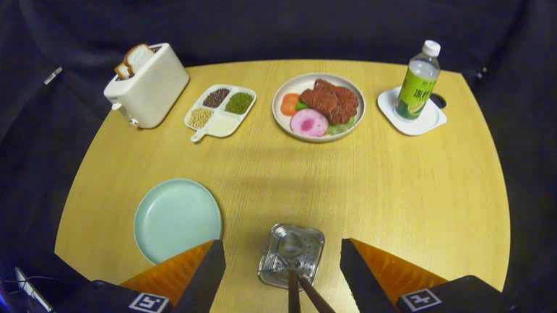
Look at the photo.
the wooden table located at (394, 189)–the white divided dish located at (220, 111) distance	16.7 inches
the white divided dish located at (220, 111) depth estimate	21.4 inches
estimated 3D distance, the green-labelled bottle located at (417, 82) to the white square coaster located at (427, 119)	5.5 inches
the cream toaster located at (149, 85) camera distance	20.0 inches
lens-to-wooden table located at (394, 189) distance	15.3 inches
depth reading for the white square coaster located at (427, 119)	17.1 inches
